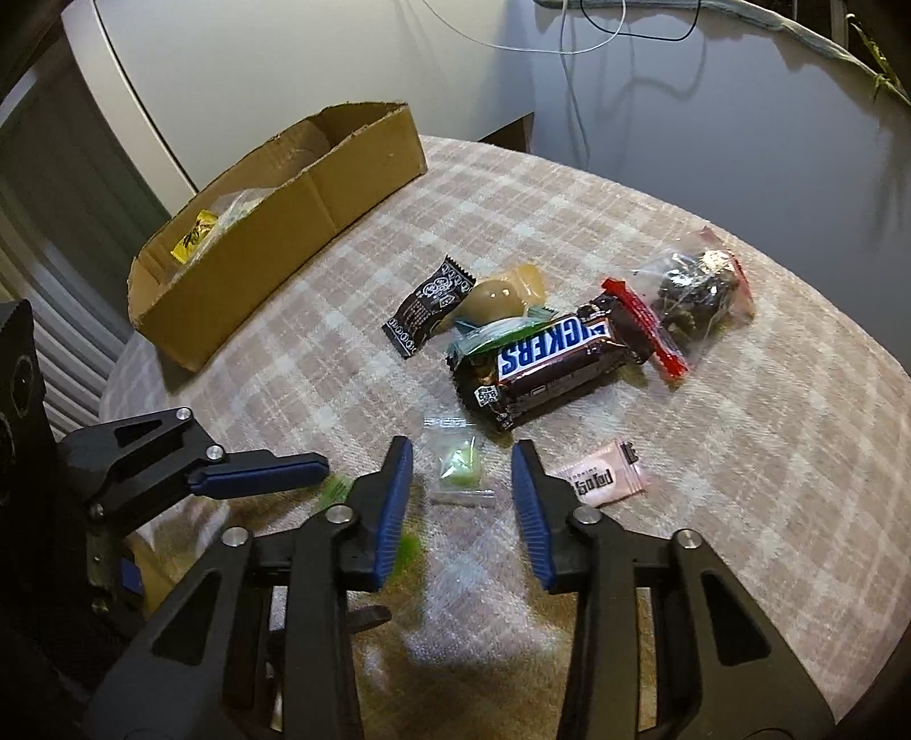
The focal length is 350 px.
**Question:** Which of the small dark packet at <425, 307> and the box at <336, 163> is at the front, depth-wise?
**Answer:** the small dark packet

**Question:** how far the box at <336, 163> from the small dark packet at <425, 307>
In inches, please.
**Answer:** approx. 5.1 inches

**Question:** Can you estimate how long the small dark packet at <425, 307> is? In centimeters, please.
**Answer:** approx. 5.1 centimeters

